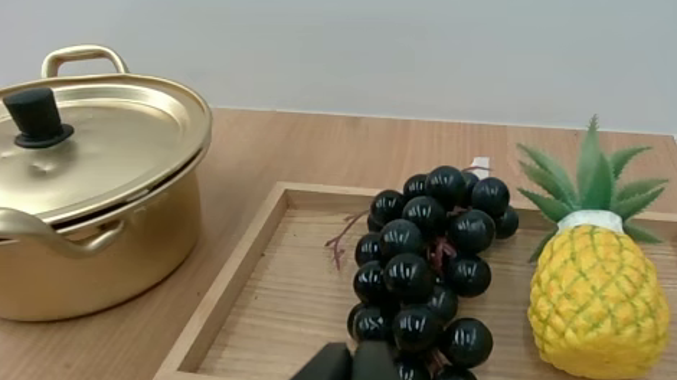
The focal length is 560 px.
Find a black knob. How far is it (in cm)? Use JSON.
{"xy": [32, 107], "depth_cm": 28.1}
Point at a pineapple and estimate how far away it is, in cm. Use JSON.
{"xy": [598, 315], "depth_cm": 22.2}
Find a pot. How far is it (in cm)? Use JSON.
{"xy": [77, 212], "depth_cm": 24.8}
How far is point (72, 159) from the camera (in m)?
0.285
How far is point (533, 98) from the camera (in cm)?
46.4
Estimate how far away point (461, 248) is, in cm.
27.0
